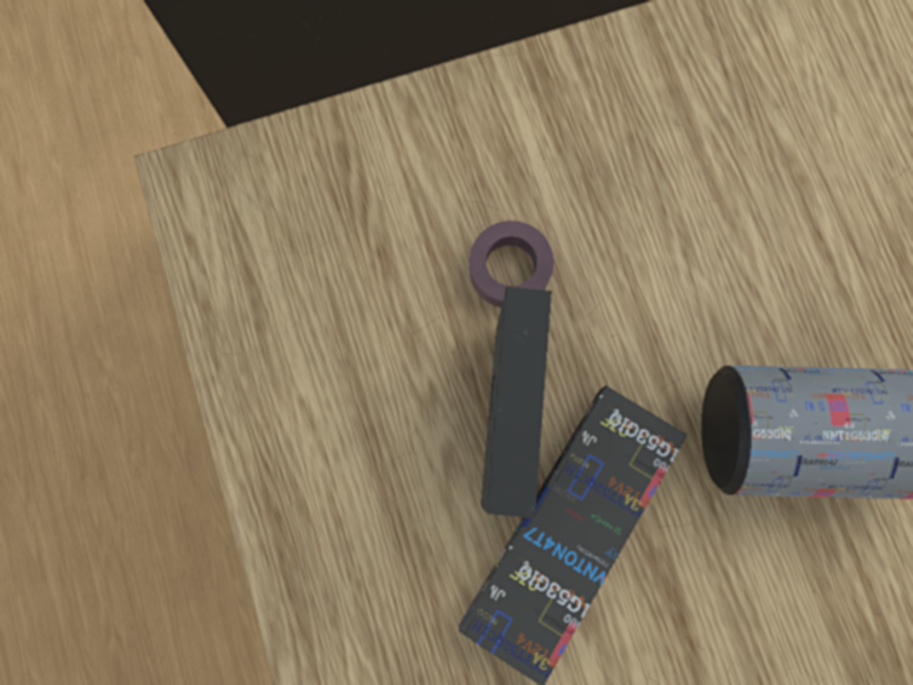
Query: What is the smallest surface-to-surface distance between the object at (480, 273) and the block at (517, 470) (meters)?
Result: Approximately 0.013 m
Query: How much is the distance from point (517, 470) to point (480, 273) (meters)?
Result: Approximately 0.151 m
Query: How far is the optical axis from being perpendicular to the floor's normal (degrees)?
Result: Approximately 80 deg
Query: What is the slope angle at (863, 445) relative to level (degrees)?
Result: Approximately 15 deg
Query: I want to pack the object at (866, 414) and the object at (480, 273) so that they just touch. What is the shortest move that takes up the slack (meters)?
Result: Approximately 0.113 m
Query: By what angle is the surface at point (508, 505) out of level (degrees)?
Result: Approximately 0 deg
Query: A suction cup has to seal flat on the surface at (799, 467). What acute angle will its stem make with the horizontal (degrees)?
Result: Approximately 55 deg
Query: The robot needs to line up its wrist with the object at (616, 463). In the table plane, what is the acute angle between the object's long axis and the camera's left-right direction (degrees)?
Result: Approximately 58 deg
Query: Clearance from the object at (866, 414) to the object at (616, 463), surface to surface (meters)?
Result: Approximately 0.014 m
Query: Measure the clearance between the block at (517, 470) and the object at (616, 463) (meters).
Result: Approximately 0.005 m
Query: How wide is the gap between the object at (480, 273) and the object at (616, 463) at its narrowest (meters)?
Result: Approximately 0.069 m
